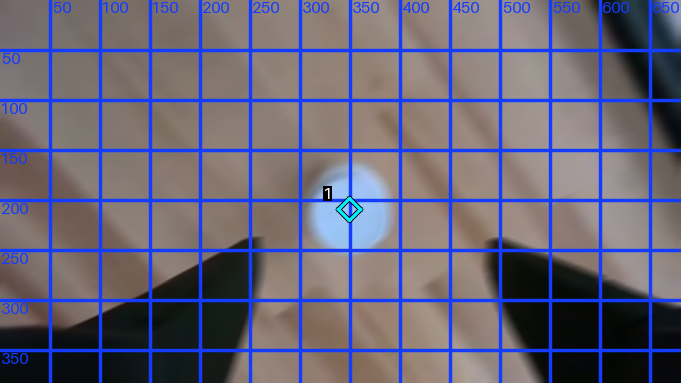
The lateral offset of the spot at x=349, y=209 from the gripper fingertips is 0.8 centimetres to the left.
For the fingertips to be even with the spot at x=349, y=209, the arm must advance 4.6 centimetres.
